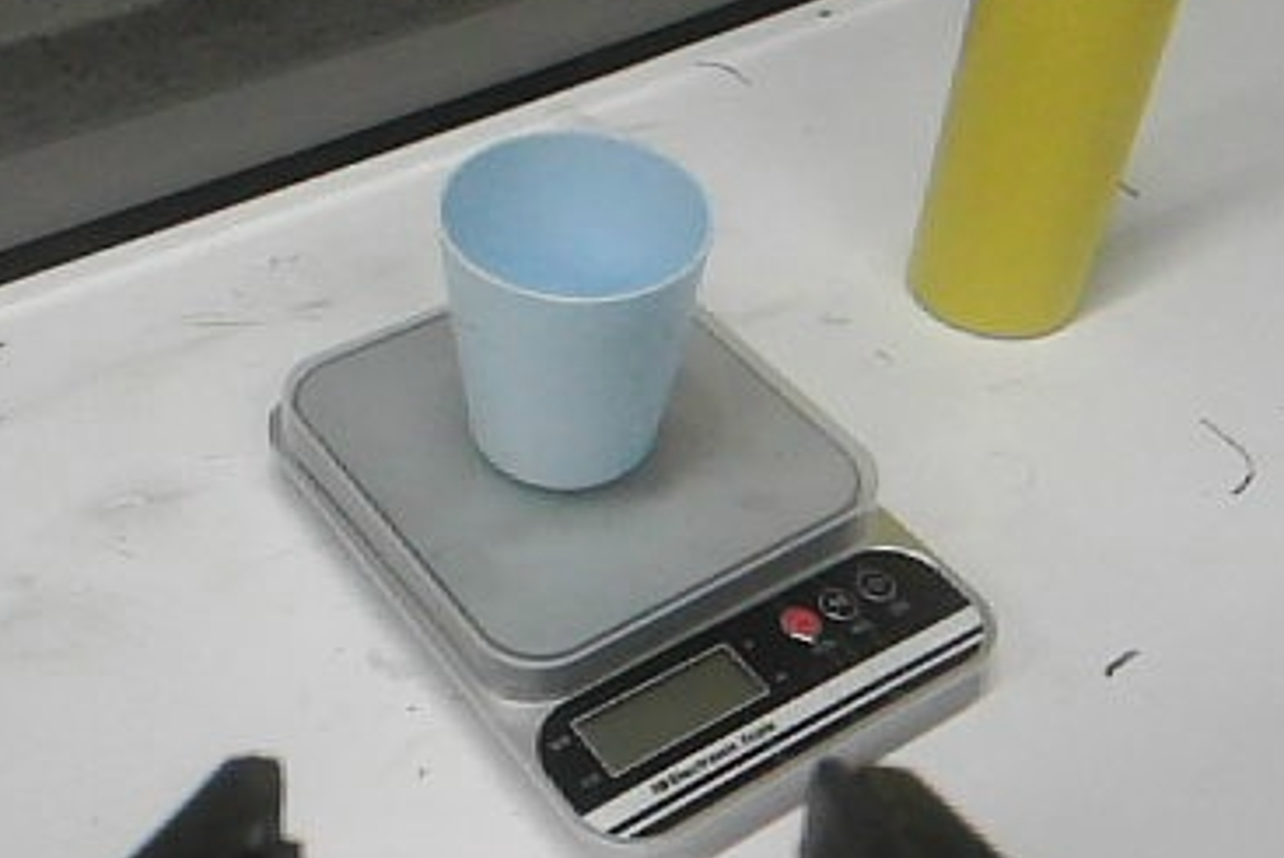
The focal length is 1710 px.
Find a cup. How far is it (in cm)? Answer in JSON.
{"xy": [579, 232], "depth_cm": 49.9}
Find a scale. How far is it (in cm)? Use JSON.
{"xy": [701, 625], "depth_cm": 48.8}
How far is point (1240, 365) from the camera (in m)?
0.619
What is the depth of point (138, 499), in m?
0.547
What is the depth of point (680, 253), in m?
0.470
